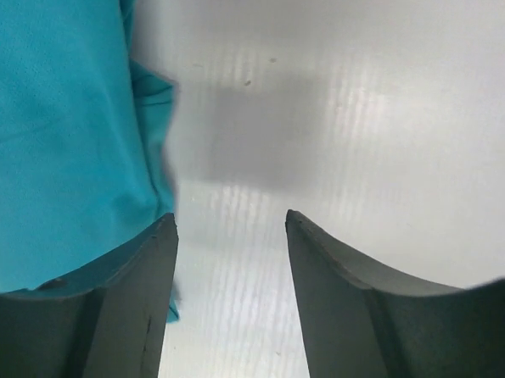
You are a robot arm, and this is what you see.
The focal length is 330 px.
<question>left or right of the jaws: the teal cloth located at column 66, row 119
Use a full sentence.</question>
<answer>The lateral correction needed for the teal cloth located at column 66, row 119 is to the left.</answer>
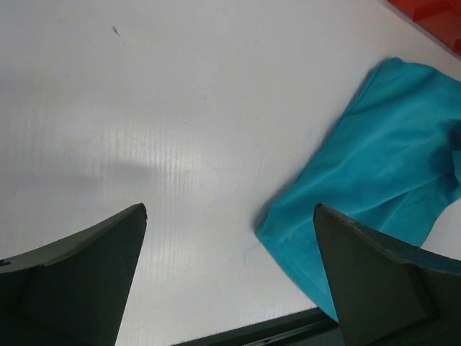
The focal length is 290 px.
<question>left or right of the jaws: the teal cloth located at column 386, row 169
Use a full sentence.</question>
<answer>The lateral correction needed for the teal cloth located at column 386, row 169 is to the right.</answer>
